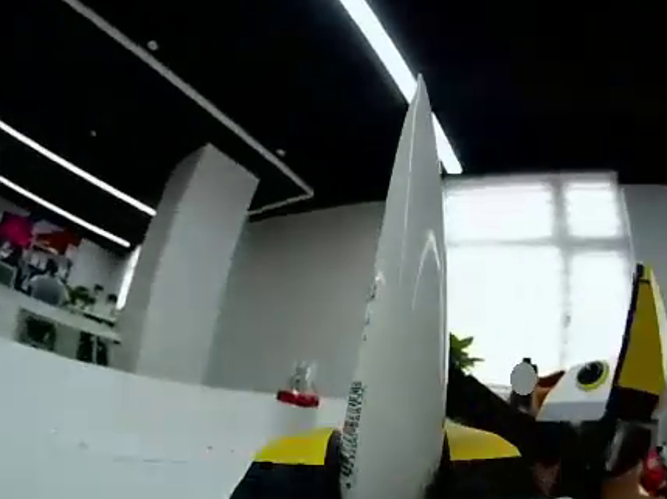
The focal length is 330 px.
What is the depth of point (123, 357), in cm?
215.9
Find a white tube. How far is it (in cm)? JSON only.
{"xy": [394, 423], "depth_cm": 8.6}
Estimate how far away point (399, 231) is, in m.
0.107
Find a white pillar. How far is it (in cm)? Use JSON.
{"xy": [191, 240], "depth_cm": 251.5}
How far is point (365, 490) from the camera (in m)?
0.080
